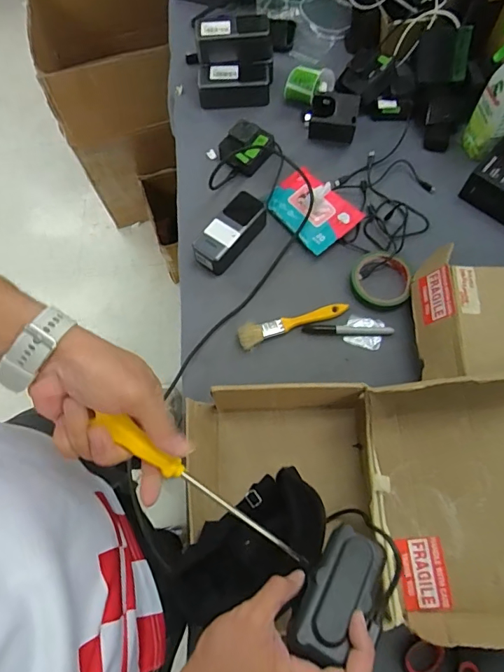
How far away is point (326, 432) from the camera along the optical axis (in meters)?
0.60

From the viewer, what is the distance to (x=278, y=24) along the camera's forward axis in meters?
0.91

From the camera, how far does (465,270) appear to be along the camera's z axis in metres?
0.60

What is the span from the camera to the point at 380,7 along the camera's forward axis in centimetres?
80.0

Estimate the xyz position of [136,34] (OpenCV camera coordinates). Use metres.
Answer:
(-0.370, -0.961, 1.399)

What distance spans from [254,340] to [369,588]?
36.5 centimetres

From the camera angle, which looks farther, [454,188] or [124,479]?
[454,188]

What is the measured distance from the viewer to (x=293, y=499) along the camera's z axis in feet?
1.50

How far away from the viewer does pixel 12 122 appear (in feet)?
5.86

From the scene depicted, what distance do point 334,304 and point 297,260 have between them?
10.1 cm

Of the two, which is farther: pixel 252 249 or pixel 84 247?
pixel 84 247

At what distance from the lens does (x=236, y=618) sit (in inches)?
13.86

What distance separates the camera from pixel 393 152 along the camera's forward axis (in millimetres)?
759

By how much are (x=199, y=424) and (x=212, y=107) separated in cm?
59.0

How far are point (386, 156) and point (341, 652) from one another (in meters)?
0.72

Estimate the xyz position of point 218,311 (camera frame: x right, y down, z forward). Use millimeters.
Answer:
(-52, -38, 671)

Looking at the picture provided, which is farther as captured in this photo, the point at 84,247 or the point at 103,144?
the point at 84,247

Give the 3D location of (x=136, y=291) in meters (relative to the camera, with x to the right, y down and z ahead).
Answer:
(-0.404, -0.156, 1.539)

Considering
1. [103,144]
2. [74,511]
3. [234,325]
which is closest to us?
[74,511]

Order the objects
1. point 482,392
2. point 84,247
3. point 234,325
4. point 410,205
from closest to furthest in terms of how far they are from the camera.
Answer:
point 482,392 → point 234,325 → point 410,205 → point 84,247

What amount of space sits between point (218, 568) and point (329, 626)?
18.3 cm

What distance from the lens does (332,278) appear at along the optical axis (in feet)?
2.28

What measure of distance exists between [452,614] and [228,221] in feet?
1.92
